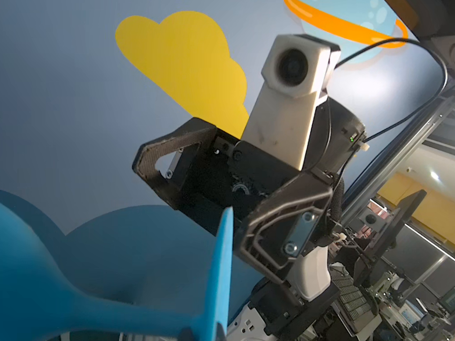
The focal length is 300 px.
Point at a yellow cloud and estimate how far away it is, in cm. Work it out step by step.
Location: (178, 49)
Endpoints: (167, 93), (222, 31)
Apparent size = sqrt((222 - 167)**2 + (93 - 31)**2) = 83 px
Real size ~ 16.9 cm
Depth = focal length * real size / apparent size = 300 * 16.9 / 83 = 61.1 cm
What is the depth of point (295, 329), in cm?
49.1
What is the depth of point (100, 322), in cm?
10.9
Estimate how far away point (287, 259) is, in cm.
19.0
